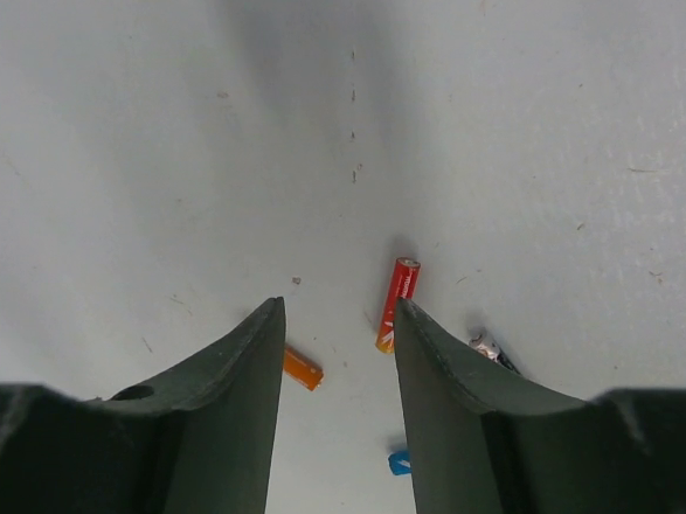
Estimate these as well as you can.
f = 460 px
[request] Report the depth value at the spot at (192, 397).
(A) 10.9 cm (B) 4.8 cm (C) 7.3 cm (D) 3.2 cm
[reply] (C) 7.3 cm
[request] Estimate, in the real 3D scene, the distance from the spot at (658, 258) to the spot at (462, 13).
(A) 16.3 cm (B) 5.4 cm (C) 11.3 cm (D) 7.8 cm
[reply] (C) 11.3 cm
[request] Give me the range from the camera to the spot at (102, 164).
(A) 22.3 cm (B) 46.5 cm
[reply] (A) 22.3 cm
